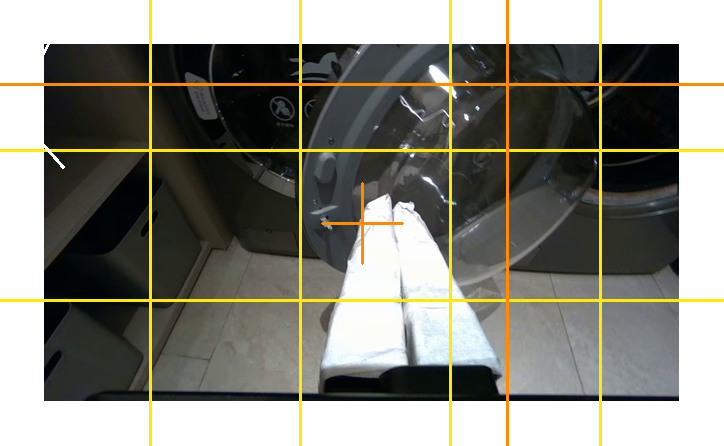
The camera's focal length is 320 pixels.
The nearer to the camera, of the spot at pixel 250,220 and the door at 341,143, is the door at 341,143.
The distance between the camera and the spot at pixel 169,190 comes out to 91 centimetres.
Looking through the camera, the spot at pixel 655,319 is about 97 centimetres away.
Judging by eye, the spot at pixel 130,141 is 79 centimetres from the camera.
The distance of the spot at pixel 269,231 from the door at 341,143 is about 71 centimetres.
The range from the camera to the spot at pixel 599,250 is 96 centimetres.
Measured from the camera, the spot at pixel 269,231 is 103 centimetres away.
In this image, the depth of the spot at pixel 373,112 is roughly 37 centimetres.
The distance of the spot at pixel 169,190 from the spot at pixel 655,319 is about 149 centimetres.
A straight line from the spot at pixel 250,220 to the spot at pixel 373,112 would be 73 centimetres long.
